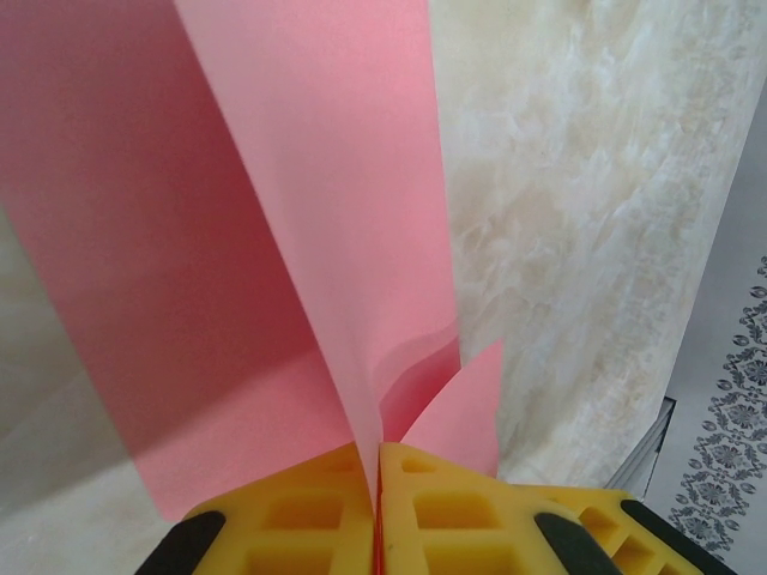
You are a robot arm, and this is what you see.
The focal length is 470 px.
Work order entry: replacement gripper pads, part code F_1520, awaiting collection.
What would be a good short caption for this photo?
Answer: Gripper pinching a pink sheet
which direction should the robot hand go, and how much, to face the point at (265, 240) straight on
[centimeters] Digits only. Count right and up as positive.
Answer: -2.3, +3.9
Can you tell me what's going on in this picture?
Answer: A yellow gripper with black parts is pinching a folded pink sheet above a pale, marbled surface.
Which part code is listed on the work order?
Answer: The part code listed is F_1520.
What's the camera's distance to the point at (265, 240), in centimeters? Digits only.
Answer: 9.6
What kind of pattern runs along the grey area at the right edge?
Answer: It has a dark, ornate floral pattern.
